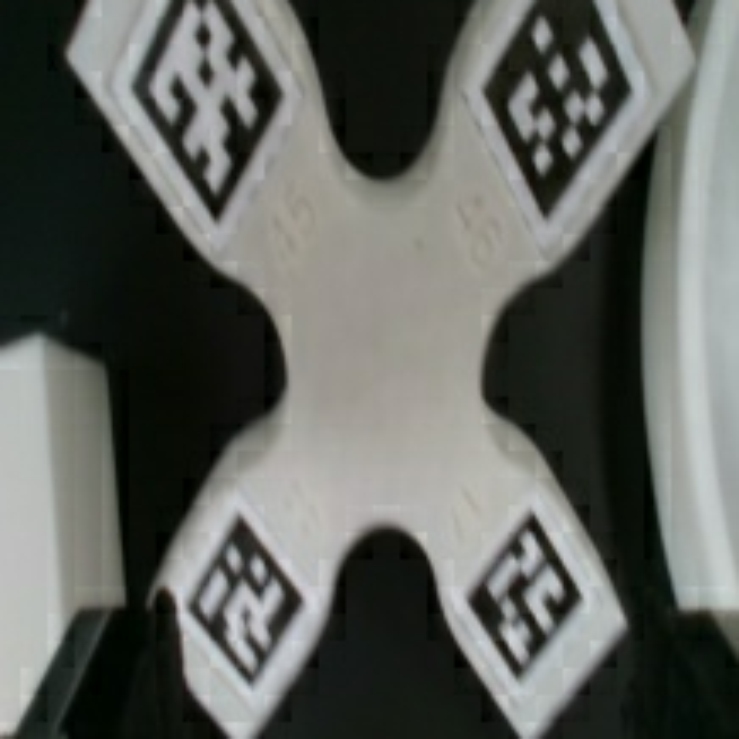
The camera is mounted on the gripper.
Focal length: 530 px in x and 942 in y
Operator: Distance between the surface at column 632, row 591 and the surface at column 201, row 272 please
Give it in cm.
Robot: 12.9 cm.
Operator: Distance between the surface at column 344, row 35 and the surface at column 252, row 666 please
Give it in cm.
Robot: 10.2 cm.
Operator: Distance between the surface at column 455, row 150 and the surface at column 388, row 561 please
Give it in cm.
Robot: 7.1 cm.
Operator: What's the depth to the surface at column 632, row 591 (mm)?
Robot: 146 mm.
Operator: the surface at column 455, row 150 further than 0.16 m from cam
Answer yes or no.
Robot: No.
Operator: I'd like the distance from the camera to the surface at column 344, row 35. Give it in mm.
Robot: 158 mm.
